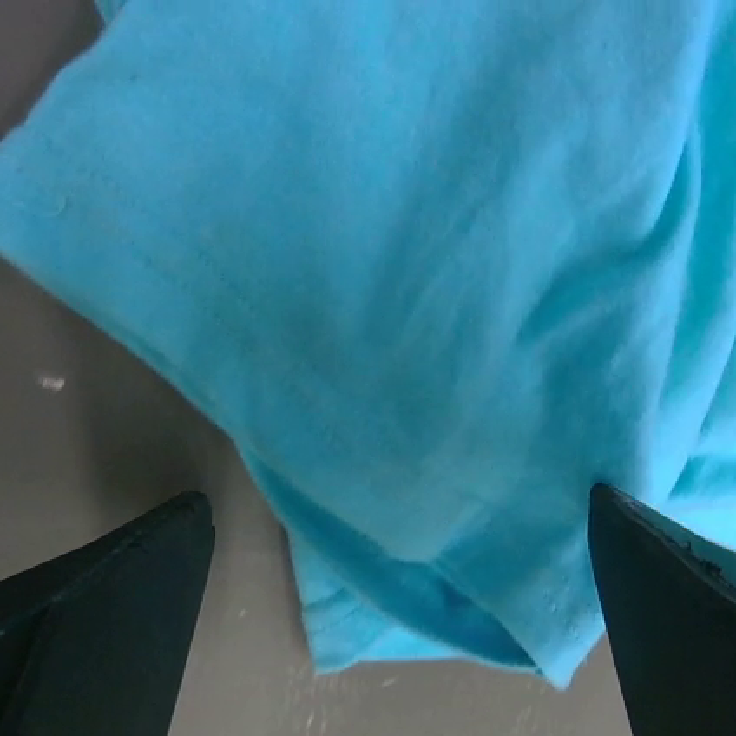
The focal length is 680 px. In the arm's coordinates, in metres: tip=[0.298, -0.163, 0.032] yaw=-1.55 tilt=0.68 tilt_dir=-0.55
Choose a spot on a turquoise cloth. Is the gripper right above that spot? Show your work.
Turquoise cloth: pixel (479, 259)
Spot straight below the gripper: (395, 504)
Offset right in the image ≈ 0.012 m
Offset up in the image ≈ 0.054 m
Image right, in the arm's axes = (cos(yaw), sin(yaw)) = (cos(-1.55), sin(-1.55)) = (0.021, -1.000)
Image up, in the arm's axes = (-sin(yaw), cos(yaw)) = (1.000, 0.021)
Move = offset right × image right + offset up × image up = 0.012 × (0.021, -1.000) + 0.054 × (1.000, 0.021) = (0.054, -0.011) m
Target = tip + move = (0.298, -0.163) + (0.054, -0.011) = (0.352, -0.174) m
Length of the move = √(0.054² + (-0.011)²) = 0.055 m
Lined up (within 0.02 m)? 0.055 ≥ 0.02, so no
